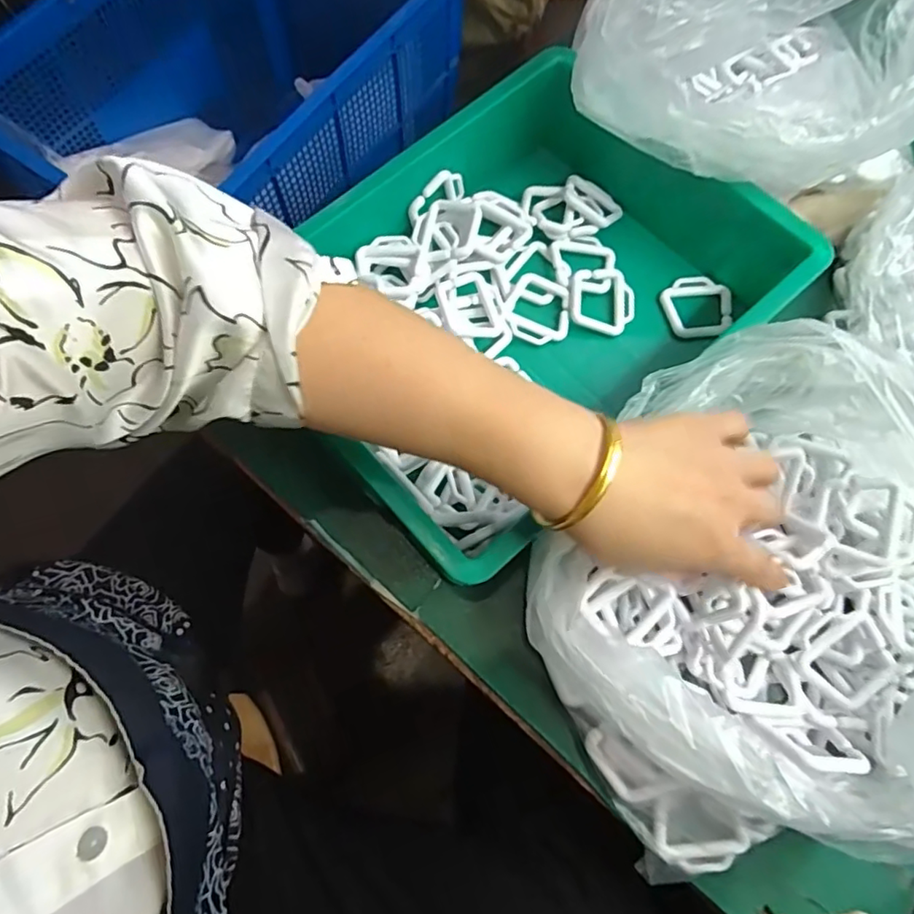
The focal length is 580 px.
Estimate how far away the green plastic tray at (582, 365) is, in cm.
43.1
